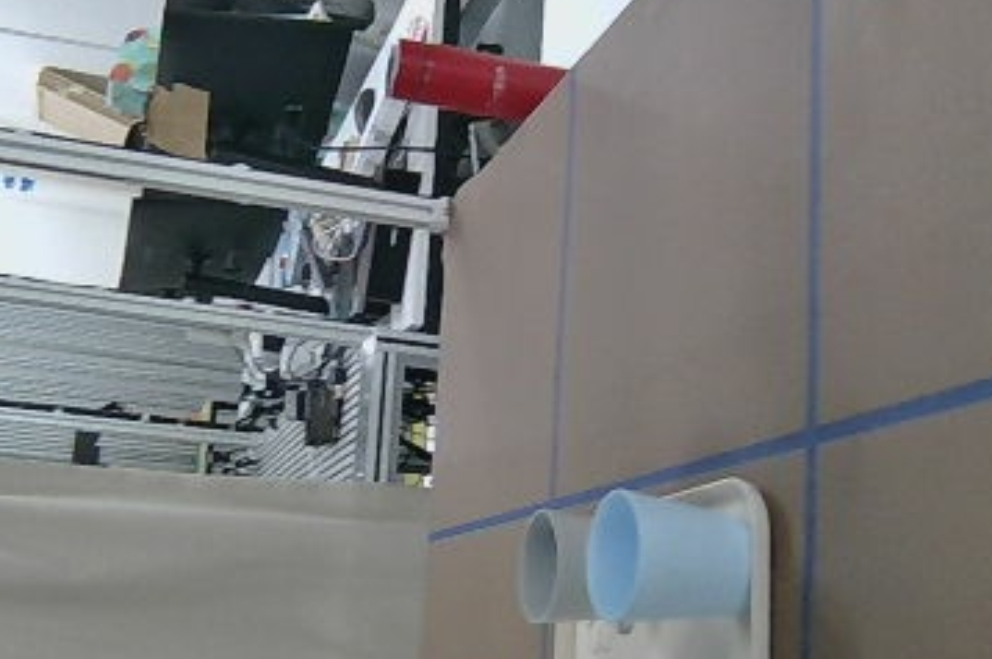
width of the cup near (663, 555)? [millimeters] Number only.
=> 66
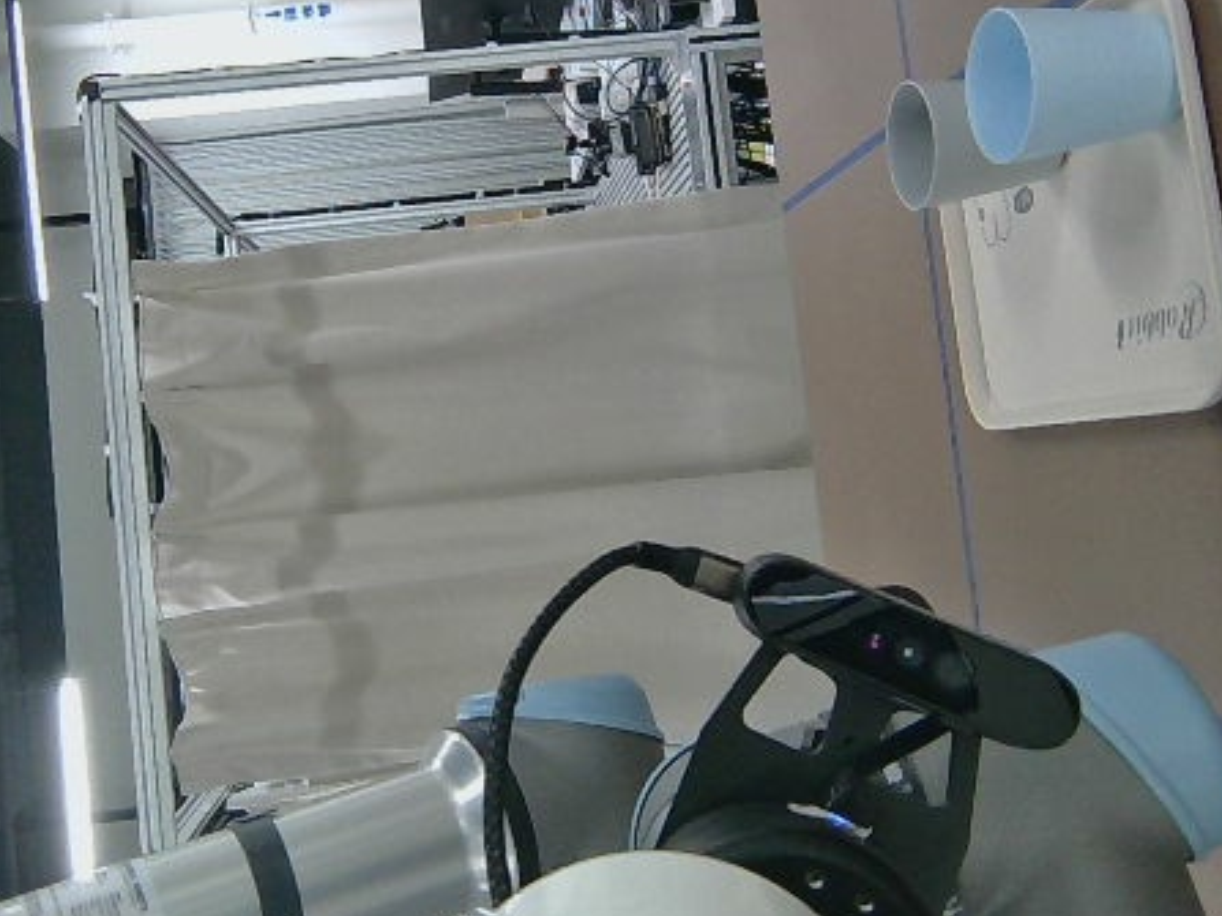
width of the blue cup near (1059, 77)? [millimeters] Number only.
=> 66
